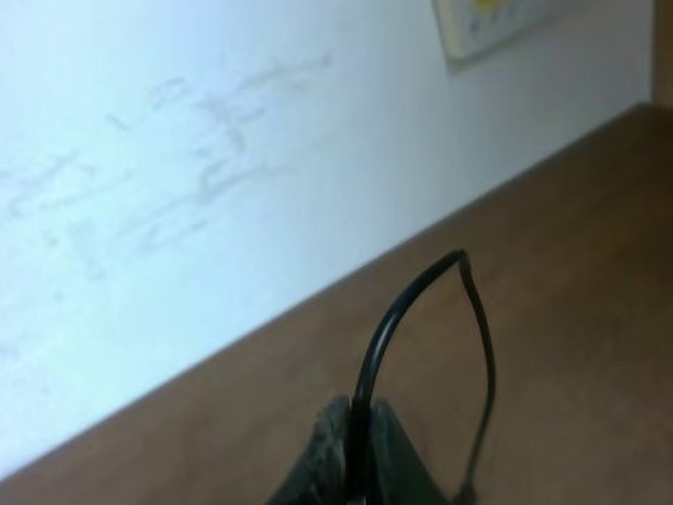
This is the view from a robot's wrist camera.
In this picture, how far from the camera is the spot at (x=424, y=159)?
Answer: Roughly 41 centimeters.
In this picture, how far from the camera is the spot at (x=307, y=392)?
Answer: Roughly 34 centimeters.
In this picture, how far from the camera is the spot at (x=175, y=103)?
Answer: Roughly 32 centimeters.
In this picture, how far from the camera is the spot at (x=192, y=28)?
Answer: Roughly 31 centimeters.
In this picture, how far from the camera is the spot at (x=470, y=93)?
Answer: Roughly 40 centimeters.
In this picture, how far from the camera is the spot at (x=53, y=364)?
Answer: Roughly 37 centimeters.
